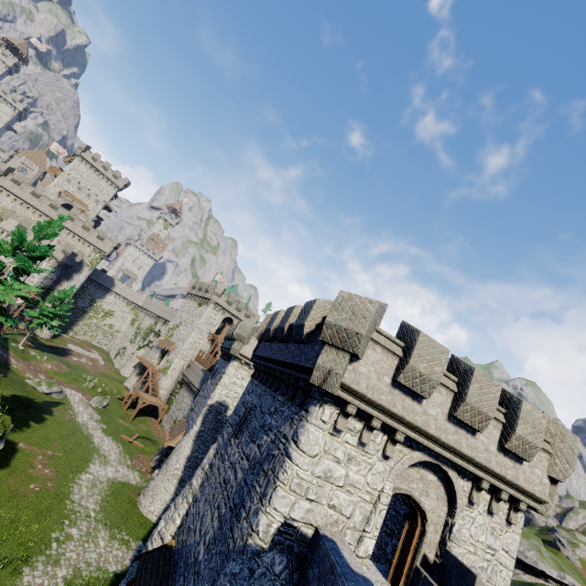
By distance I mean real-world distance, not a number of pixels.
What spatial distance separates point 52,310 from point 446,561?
2142 inches

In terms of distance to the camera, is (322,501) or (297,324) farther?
(297,324)

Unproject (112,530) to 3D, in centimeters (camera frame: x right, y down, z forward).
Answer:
(-1226, 1610, 1986)

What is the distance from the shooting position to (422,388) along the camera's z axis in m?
9.45

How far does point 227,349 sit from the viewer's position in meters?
31.4

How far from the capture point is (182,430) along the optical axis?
2833cm

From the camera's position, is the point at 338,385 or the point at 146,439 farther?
the point at 146,439

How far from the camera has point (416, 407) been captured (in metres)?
9.67

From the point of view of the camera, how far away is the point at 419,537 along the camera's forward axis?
32.6 ft

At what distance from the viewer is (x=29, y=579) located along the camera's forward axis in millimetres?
14195

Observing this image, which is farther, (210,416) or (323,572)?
(210,416)

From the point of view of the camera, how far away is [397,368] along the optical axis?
9.54 m

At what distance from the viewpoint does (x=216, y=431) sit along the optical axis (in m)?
26.3

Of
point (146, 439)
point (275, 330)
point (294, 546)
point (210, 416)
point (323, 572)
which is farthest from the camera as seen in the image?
point (146, 439)

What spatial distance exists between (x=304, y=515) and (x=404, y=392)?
15.5 feet

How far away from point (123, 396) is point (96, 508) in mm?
26547

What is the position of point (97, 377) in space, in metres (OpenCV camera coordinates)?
(-30.94, 13.41, 46.38)

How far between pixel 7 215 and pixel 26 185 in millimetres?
6455

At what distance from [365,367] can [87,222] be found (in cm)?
6787

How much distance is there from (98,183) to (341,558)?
83.6 meters

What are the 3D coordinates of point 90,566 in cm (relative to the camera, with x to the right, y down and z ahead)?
(-1142, 1539, 1650)

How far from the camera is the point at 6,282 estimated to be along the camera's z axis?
17.7 m

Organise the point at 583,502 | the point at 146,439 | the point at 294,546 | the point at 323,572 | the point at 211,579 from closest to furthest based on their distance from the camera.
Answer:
1. the point at 323,572
2. the point at 294,546
3. the point at 211,579
4. the point at 146,439
5. the point at 583,502
